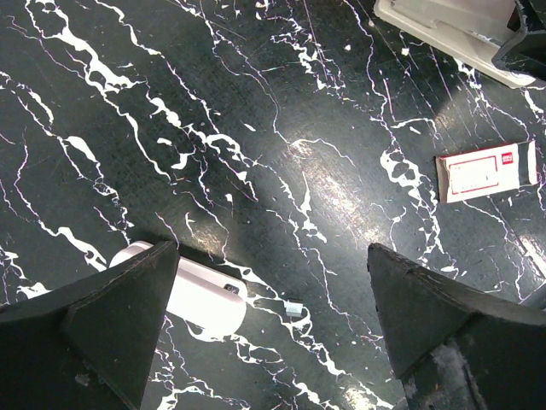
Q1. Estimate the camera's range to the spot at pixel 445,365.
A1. 8.2 centimeters.

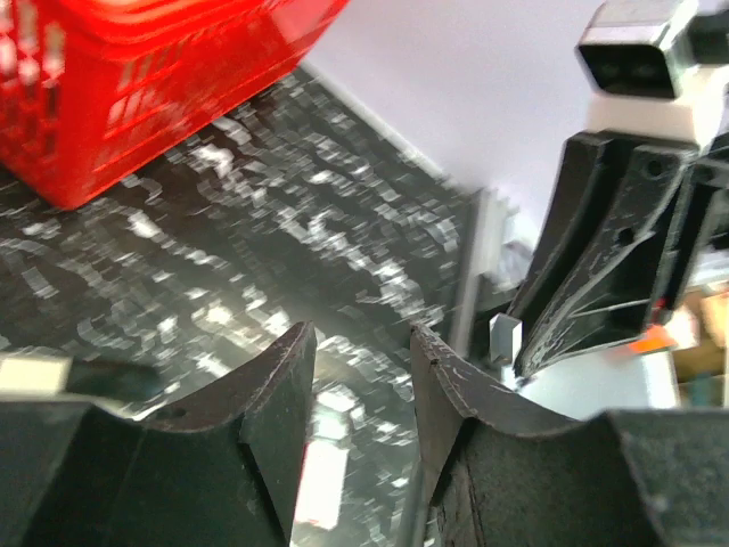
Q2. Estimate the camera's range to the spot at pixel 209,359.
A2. 40.3 centimeters.

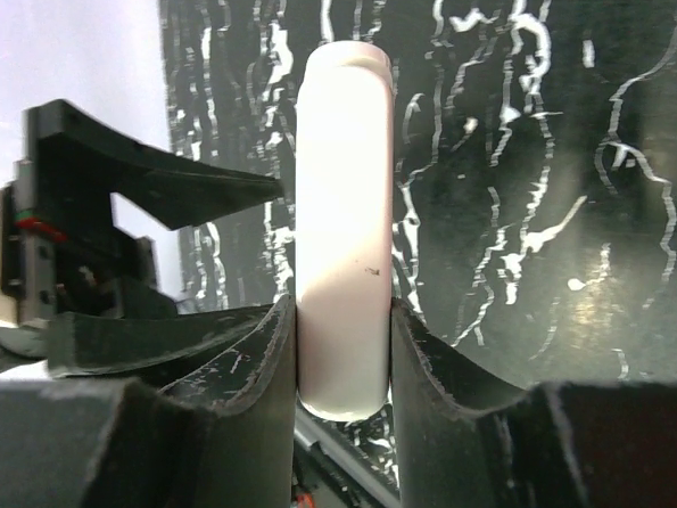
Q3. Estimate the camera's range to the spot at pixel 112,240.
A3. 21.9 centimeters.

